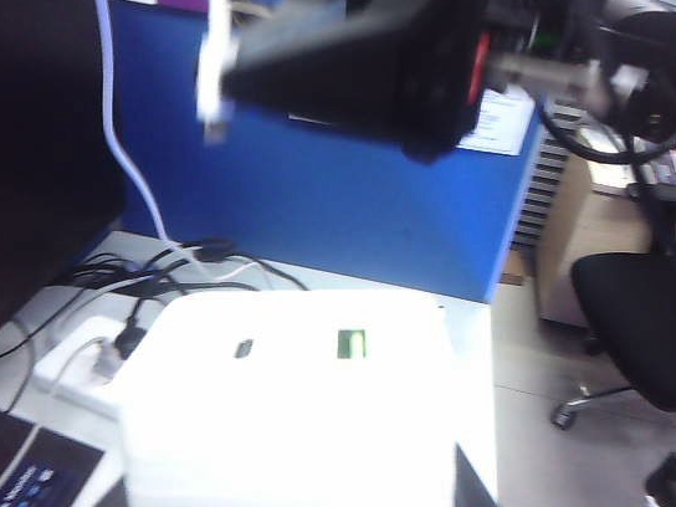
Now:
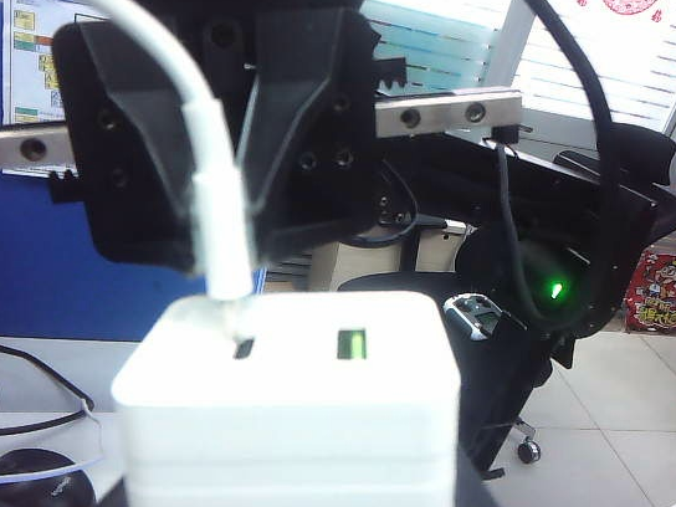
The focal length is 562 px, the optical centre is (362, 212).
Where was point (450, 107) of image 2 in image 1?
moved
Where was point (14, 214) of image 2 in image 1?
[297, 155]
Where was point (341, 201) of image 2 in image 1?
moved
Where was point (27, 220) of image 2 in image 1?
[308, 161]
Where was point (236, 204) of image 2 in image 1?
moved
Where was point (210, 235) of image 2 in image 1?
moved
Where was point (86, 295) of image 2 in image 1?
[347, 234]
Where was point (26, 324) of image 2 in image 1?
[298, 254]
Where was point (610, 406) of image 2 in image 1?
out of view
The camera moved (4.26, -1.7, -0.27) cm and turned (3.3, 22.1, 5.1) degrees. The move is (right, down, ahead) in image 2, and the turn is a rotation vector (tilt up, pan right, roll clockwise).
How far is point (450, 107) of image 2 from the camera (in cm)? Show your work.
In image 1: it moved, so can't triangulate
Depth by eye ~ 17.4 cm
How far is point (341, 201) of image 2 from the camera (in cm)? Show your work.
In image 1: it moved, so can't triangulate
Depth by eye ~ 15.9 cm
